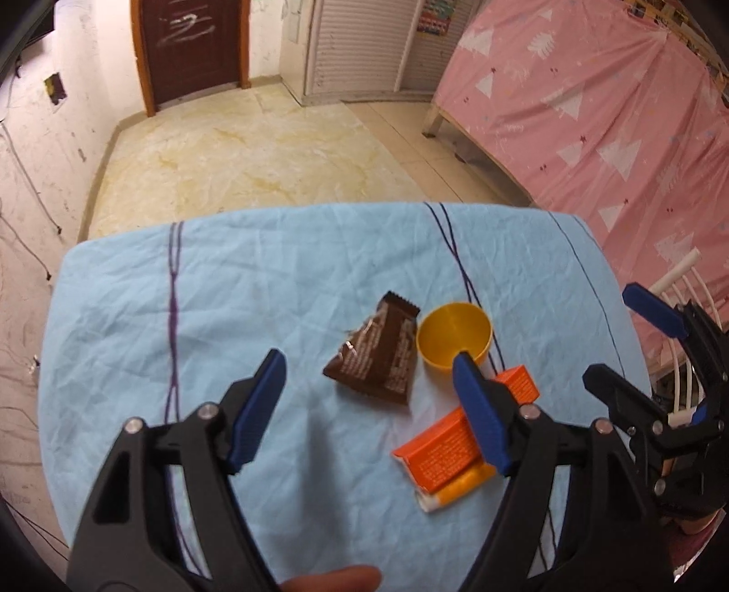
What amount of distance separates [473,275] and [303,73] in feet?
6.29

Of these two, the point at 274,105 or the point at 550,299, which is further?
the point at 274,105

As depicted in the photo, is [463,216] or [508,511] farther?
[463,216]

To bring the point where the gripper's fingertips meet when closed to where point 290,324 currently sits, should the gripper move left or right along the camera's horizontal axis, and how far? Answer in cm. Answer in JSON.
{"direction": "left", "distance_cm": 4.5}

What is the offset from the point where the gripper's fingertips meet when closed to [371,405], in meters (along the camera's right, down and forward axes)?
(0.001, 0.030, 0.014)

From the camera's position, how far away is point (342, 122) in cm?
158.8

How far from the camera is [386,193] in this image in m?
1.32

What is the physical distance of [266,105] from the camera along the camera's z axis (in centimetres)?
158.0

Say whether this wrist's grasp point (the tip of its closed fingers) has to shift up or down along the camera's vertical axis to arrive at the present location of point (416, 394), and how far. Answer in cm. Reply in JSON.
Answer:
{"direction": "down", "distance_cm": 2.6}

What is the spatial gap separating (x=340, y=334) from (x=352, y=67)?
2049 millimetres

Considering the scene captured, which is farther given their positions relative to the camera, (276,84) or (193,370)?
(276,84)

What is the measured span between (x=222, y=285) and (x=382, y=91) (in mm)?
2237

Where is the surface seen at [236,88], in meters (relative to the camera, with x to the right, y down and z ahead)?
(-1.093, -1.650, 1.689)

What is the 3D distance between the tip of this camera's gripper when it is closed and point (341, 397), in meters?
0.03

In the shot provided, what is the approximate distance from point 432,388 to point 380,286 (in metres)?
0.07

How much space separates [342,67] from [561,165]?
1498 mm

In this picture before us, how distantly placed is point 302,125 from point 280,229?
1.67 m

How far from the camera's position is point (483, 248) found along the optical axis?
21.7 cm

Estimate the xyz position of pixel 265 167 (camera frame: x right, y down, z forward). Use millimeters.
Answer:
(-523, -612, 1269)

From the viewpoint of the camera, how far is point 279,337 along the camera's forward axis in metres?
0.15

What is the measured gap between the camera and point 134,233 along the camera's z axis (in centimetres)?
16.1

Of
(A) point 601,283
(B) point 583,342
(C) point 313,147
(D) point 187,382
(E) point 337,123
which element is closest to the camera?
(D) point 187,382

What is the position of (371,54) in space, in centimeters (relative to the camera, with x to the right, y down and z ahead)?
(1.5, -161.6, 145.1)

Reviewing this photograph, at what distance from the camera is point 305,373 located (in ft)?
0.48

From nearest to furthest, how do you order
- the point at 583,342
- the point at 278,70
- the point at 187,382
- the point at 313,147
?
the point at 187,382 → the point at 583,342 → the point at 313,147 → the point at 278,70

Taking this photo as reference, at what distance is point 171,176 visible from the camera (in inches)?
45.01

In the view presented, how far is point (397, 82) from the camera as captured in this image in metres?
1.75
